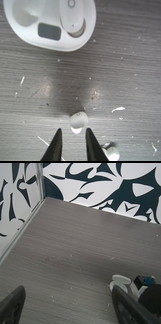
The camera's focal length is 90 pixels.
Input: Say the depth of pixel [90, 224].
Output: 53.4 cm
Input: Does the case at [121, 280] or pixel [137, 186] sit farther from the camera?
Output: pixel [137, 186]
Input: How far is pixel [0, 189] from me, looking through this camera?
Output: 29.4 cm
